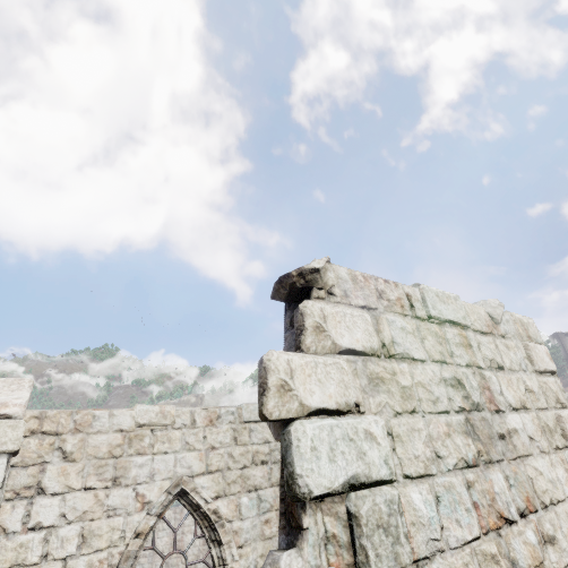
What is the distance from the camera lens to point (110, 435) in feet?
21.3

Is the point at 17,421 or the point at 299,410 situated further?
the point at 17,421

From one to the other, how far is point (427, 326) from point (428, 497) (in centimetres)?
144

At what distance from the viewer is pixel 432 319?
3427 millimetres

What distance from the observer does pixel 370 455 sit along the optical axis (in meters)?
2.19

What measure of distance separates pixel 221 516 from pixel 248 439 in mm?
1422

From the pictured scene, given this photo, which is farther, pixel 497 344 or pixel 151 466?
pixel 151 466

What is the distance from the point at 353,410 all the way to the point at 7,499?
577 centimetres

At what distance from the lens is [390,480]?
2.23m

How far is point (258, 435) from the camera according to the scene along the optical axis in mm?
7933

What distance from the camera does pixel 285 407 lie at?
6.63 ft

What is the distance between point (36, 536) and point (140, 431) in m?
1.82

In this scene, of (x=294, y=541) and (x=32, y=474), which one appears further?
(x=32, y=474)

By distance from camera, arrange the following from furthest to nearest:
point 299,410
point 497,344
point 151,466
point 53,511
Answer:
point 151,466 → point 53,511 → point 497,344 → point 299,410

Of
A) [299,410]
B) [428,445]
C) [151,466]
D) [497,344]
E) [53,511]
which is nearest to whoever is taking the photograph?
[299,410]

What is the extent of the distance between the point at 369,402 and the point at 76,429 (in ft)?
18.7

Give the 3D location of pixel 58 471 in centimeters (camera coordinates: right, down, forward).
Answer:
(-341, 289, 593)

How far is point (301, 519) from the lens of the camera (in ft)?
6.28

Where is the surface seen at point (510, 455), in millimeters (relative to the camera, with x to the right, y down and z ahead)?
(2055, 1560, 3131)

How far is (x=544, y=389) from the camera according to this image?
415 centimetres

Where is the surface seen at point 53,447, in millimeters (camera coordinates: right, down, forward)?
(-3538, 2569, 6032)

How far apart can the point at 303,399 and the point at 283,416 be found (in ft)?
0.52

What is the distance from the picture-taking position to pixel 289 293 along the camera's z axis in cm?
275
